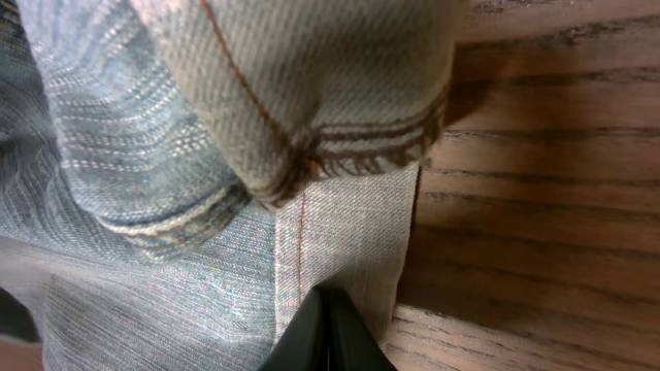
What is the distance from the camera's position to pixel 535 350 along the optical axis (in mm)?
86

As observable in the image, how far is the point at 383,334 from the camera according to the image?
0.332ft

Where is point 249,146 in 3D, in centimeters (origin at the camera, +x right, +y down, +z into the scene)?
(-1.7, -0.8, 7.1)

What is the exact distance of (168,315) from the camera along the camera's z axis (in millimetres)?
141

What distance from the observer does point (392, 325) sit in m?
0.101

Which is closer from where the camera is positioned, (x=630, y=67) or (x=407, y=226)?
(x=630, y=67)

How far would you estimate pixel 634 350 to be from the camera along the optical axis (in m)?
0.077

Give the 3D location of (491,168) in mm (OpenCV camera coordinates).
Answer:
(39, -4, 79)

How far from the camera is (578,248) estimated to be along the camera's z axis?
76 mm

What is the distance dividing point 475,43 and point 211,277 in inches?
4.30

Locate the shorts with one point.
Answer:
[205,154]

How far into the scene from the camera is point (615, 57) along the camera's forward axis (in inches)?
2.58

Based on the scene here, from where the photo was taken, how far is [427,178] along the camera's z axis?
0.086m

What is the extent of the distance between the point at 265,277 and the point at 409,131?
2.64 inches

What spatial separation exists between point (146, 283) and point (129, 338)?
37 mm

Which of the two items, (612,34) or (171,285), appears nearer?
(612,34)

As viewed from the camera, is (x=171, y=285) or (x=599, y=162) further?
(x=171, y=285)

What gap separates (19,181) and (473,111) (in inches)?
7.20
